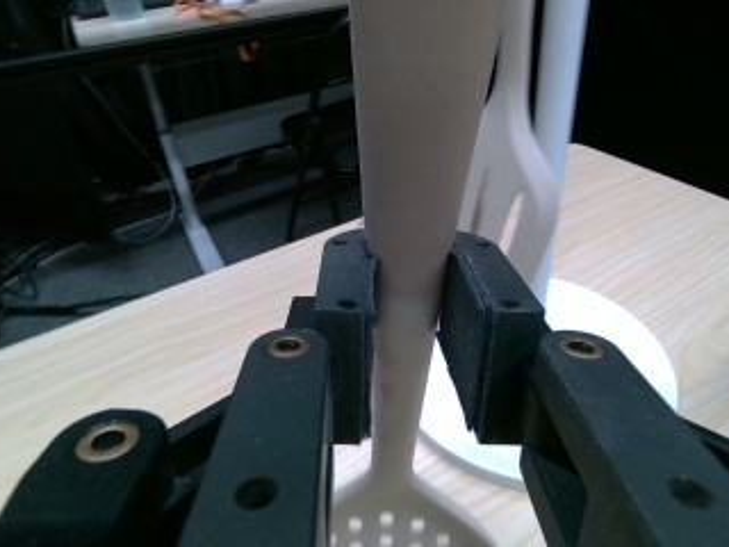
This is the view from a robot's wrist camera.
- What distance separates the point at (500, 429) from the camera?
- about 8.7cm
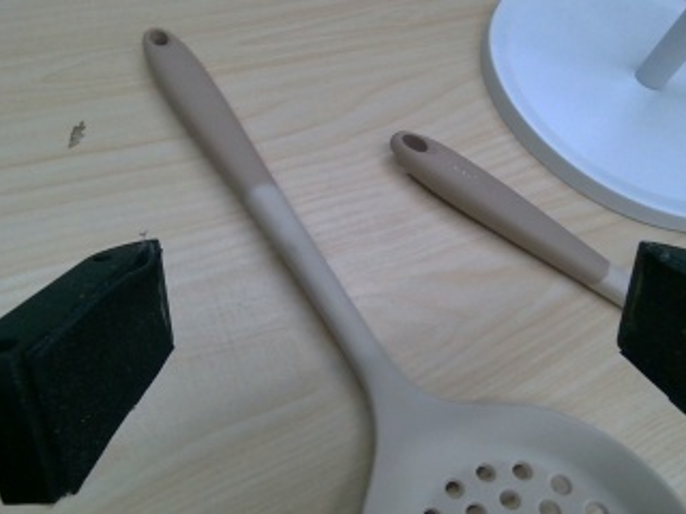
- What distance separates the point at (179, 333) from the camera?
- about 18.5cm
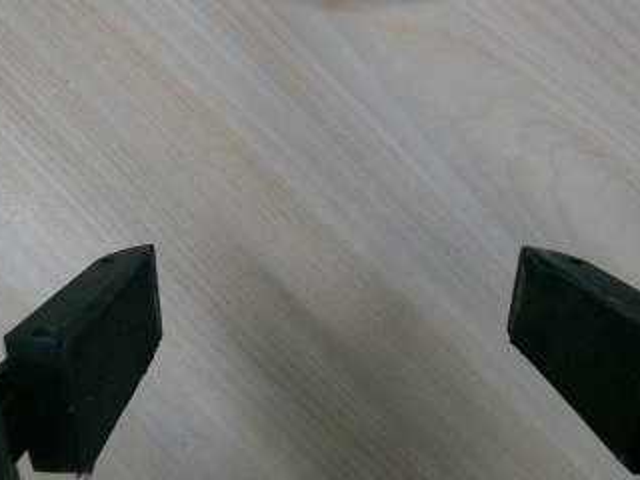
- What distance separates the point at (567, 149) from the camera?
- about 14.1cm
